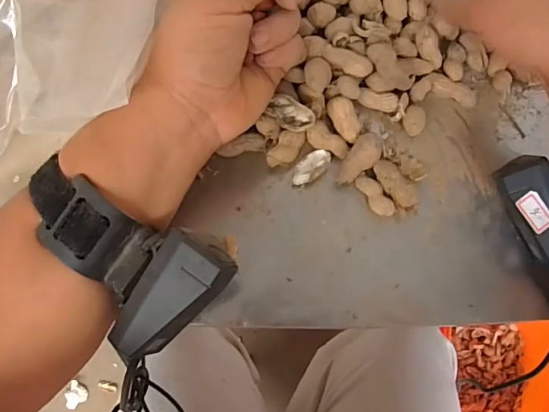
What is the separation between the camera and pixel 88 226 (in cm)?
19.3

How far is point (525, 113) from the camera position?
30.3cm

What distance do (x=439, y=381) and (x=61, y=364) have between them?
0.439 meters

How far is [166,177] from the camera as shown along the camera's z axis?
220 mm

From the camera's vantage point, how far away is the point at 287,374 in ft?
3.069

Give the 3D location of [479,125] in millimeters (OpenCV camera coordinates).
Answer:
(140, -57, 296)

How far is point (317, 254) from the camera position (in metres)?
0.264

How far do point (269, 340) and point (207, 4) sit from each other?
89.5cm

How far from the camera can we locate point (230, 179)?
278 mm

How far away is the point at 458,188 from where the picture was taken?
0.278 m

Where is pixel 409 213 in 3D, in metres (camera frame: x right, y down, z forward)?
(0.081, 0.004, 0.270)

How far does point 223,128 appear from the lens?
22.9cm

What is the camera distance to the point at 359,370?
21.06 inches

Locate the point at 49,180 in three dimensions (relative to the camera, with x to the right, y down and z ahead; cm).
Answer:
(-10.5, -1.3, 19.9)
